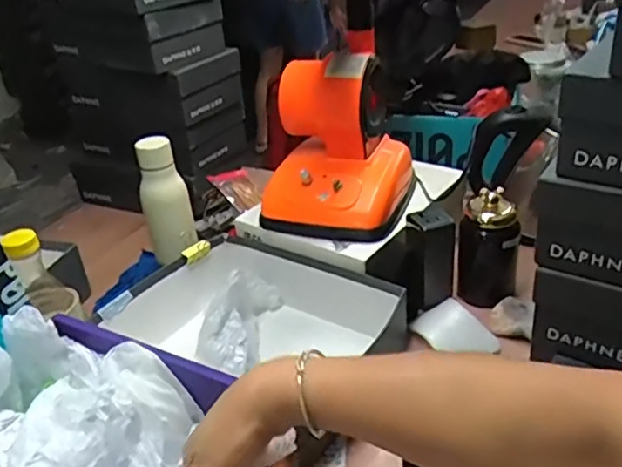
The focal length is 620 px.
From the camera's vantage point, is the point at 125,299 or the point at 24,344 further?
the point at 125,299

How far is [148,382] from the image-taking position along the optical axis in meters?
0.578

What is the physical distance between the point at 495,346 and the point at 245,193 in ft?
1.448

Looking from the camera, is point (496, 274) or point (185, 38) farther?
point (185, 38)

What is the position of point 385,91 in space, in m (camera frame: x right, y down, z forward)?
(0.134, -0.255, 1.121)

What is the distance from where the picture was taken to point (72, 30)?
1039 millimetres

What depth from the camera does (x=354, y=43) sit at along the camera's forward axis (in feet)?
2.755

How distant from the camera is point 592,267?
0.567 metres

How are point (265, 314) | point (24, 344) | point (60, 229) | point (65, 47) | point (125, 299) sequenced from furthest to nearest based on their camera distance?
point (60, 229) → point (65, 47) → point (265, 314) → point (125, 299) → point (24, 344)

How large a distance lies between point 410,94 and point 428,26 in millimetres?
266

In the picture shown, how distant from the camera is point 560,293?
1.962 feet

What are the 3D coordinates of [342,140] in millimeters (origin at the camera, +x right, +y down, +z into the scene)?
(42, -123, 830)

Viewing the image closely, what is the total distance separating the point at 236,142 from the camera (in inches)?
45.90

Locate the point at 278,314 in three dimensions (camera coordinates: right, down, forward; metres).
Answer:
(-0.044, 0.107, 0.832)

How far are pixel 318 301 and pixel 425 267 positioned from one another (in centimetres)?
15.2

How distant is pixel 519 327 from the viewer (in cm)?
77.7

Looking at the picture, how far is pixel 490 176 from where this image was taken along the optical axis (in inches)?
37.36

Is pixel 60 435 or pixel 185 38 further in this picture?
pixel 185 38

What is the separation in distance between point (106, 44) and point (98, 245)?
384mm

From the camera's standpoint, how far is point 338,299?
0.813 meters

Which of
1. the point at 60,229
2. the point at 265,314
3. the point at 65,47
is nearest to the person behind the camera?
the point at 265,314

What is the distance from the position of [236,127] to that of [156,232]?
350 mm

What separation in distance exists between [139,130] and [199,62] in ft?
0.551
